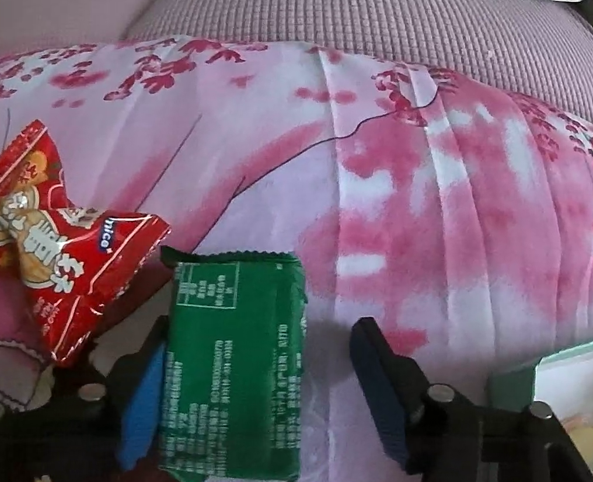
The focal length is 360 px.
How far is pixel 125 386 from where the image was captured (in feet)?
0.25

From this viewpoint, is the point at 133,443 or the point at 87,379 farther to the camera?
the point at 87,379

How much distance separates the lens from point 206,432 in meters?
0.09

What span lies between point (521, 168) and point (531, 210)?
0.03 metres

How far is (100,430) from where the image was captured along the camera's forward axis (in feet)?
0.21

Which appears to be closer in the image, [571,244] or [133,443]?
[133,443]

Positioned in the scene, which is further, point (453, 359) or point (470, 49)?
point (470, 49)

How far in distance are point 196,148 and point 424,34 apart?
193 mm

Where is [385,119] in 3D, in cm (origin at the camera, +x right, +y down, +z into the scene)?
(4.6, -6.1, 17.2)

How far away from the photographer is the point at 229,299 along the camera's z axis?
108 mm

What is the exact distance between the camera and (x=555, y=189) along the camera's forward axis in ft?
0.51

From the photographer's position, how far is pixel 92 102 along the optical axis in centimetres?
17.9

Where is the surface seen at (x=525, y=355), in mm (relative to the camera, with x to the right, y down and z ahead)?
(95, 47, 121)

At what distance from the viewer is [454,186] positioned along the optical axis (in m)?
0.15

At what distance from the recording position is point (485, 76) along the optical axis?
215mm

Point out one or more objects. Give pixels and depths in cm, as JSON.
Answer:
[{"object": "pink printed cloth", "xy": [460, 237], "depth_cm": 14.3}, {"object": "green snack packet", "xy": [235, 366], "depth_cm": 9.9}, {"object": "red snack bag", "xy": [63, 249], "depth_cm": 10.5}]

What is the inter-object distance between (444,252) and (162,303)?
0.12m

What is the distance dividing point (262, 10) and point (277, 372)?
0.26 meters
